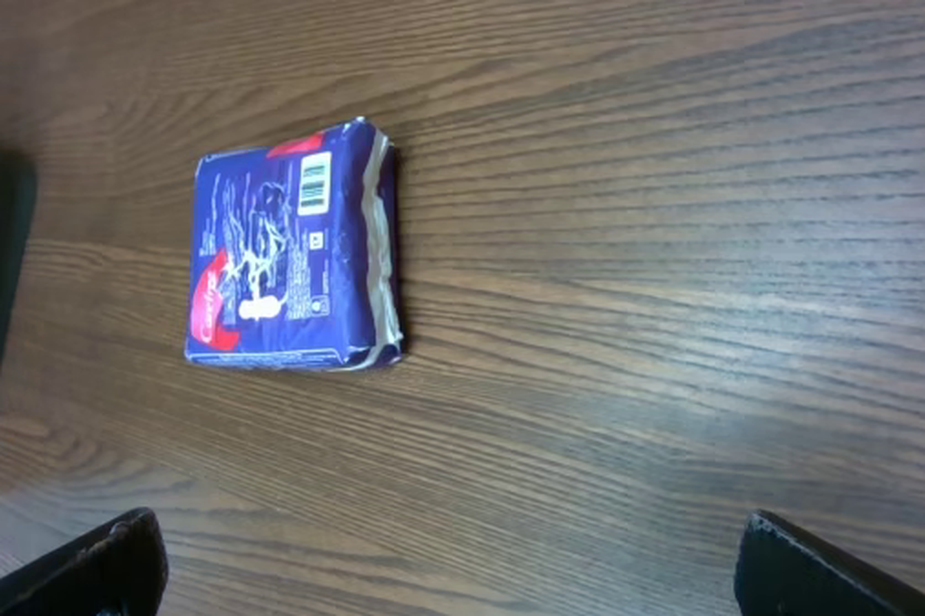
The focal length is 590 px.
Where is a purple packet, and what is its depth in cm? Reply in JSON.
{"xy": [292, 263], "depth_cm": 31.0}
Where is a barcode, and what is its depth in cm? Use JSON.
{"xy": [316, 163], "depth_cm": 30.9}
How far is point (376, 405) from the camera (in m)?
0.35
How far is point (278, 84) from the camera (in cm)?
41.0
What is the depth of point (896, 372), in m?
0.23
